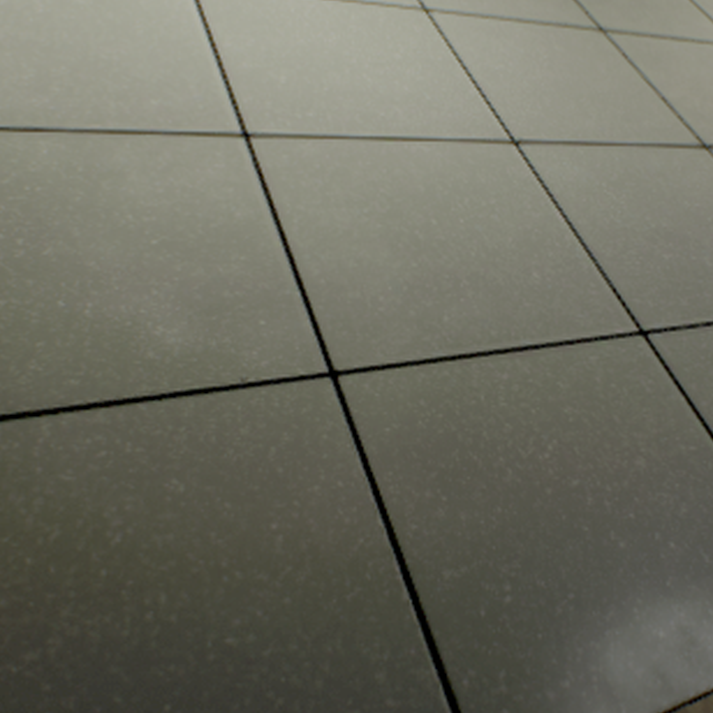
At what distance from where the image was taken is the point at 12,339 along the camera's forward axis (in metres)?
0.92

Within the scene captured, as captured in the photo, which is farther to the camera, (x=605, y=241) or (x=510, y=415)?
(x=605, y=241)

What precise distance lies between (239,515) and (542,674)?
35cm

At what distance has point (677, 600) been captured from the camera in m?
0.81

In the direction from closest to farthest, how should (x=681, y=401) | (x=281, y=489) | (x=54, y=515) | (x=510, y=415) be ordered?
(x=54, y=515)
(x=281, y=489)
(x=510, y=415)
(x=681, y=401)

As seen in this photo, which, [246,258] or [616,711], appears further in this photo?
[246,258]

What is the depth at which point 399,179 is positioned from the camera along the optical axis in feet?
4.10

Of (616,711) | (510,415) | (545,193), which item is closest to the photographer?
(616,711)

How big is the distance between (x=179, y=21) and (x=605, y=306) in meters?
0.93

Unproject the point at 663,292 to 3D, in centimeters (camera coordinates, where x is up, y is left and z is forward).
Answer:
(11, -52, 118)

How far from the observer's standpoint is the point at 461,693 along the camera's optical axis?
28.0 inches

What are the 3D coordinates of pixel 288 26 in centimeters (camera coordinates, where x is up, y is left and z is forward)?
(65, 12, 151)

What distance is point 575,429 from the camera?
3.13ft

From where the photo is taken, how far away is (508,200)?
1.27m

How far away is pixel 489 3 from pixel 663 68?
0.47 m

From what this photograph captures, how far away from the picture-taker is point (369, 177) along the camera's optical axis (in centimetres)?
124

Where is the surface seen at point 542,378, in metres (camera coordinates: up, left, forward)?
(-0.03, -0.26, 1.00)

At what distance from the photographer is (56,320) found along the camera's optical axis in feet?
3.09

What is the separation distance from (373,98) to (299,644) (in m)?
1.02

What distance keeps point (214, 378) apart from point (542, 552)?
17.1 inches

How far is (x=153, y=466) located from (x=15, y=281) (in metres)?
0.31

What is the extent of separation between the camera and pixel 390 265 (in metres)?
1.11

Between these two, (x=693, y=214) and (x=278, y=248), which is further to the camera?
(x=693, y=214)
